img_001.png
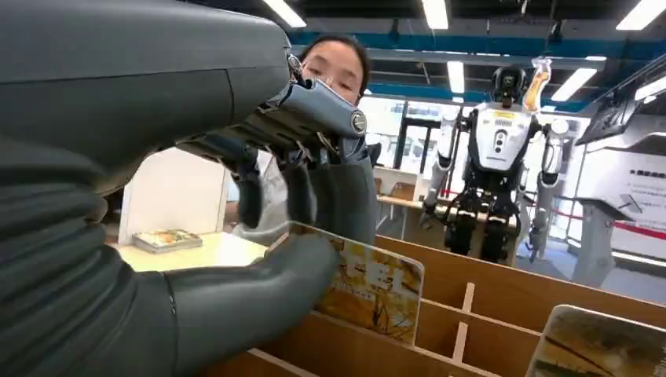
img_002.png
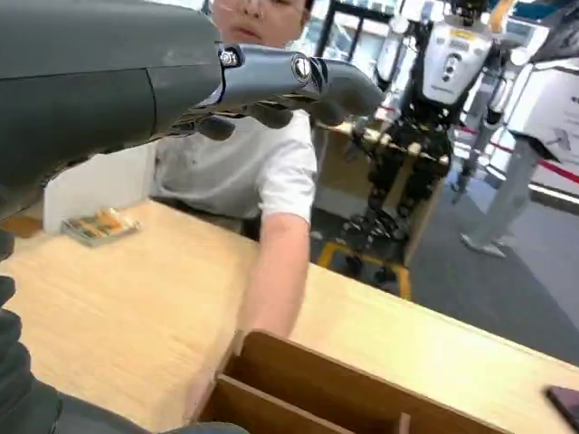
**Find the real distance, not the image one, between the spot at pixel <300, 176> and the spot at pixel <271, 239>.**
about 13.3 centimetres

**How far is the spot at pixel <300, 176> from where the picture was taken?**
about 60.8 centimetres

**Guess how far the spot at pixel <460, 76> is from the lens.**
about 176.0 centimetres

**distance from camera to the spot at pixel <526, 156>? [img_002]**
about 299.2 centimetres

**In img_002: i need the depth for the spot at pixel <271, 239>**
about 52.0 centimetres

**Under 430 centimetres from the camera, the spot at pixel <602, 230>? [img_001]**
yep

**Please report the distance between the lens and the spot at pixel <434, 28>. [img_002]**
about 174.9 centimetres

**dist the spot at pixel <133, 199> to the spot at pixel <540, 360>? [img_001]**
about 53.1 centimetres

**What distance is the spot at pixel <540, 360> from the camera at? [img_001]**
about 9.6 centimetres

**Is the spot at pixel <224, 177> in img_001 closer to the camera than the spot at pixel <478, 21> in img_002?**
yep

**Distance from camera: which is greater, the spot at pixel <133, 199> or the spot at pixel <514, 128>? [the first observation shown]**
the spot at pixel <514, 128>

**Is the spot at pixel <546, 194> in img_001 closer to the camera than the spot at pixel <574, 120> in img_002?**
yep

